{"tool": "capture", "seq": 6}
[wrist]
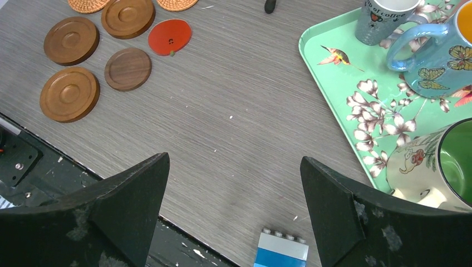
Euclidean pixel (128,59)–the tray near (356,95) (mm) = 412
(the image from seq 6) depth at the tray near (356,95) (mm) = 390
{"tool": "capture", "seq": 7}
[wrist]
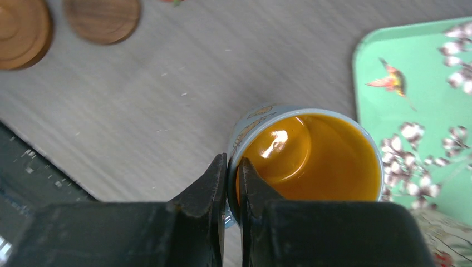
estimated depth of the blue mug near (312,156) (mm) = 186
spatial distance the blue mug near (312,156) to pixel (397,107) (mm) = 209
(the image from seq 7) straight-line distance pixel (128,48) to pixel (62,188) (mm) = 195
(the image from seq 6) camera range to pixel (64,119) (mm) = 422
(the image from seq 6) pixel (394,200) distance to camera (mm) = 81
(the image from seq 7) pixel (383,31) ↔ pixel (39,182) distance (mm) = 467
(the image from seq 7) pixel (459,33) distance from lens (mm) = 315
